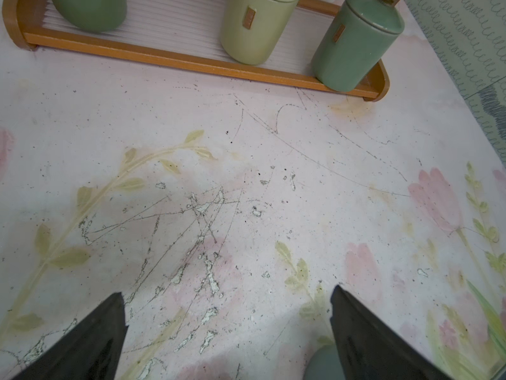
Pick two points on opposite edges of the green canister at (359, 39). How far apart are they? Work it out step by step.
Real span ~ 7.4 cm
Edge pixels: (332, 23), (384, 53)
Span in the image = sqrt((384 - 332)**2 + (53 - 23)**2) = 60 px
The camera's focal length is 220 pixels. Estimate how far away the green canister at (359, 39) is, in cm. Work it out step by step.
Depth = focal length * real span / span in the image = 220 * 7.4 / 60 = 27.1 cm
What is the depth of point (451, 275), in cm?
30.7
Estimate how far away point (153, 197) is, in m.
0.224
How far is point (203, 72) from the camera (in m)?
0.293
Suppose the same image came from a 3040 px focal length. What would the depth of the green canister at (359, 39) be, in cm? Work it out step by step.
Depth = focal length * real span / span in the image = 3040 * 7.4 / 60 = 374.9 cm
